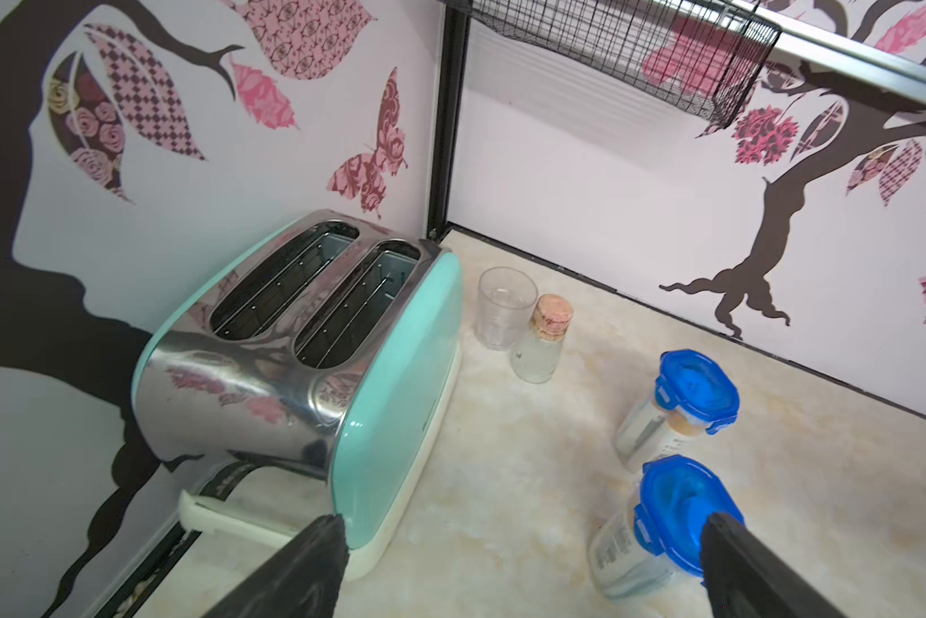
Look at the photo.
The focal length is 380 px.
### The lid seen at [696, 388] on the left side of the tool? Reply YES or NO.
NO

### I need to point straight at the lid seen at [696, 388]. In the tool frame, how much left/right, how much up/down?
Right by 18.5 centimeters, down by 14.4 centimeters

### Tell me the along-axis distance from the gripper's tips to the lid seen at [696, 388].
25.9 centimeters

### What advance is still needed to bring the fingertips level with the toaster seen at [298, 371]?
14.5 centimeters

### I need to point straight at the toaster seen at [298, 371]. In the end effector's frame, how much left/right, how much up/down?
Left by 14.4 centimeters, down by 4.9 centimeters

